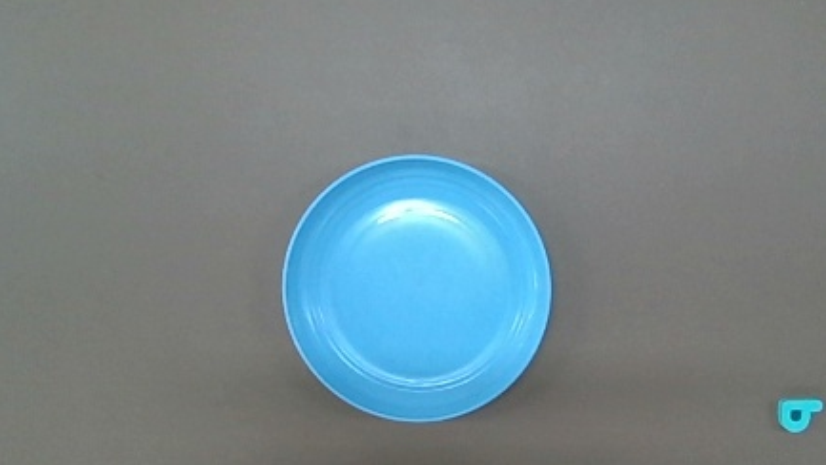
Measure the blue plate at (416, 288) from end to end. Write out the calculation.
Real size ≈ 19.8 cm
Edge pixels: (283, 288), (552, 288)
Size in pixels = 552 - 283 = 269 px
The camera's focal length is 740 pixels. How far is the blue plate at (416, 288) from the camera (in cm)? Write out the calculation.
Distance from the camera = focal length · real size / size in pixels = 740 · 19.8 / 269 = 54.5 cm
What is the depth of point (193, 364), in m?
0.58
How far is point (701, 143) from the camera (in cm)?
55.0
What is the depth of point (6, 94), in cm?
55.8
